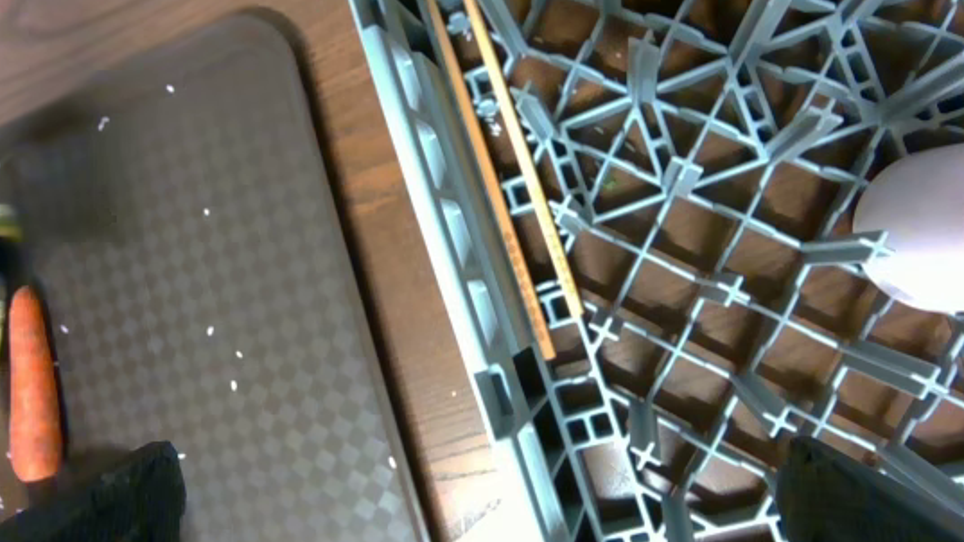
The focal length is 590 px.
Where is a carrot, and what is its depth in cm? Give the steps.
Position in the image: (35, 410)
Edge pixels: (35, 297), (35, 480)
Apparent size = 480 - 297 = 183 px
Physical size: about 13.1 cm
Distance = focal length * physical size / apparent size = 590 * 13.1 / 183 = 42.2 cm
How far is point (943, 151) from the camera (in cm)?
23.6
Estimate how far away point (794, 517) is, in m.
0.089
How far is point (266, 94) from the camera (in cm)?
38.0
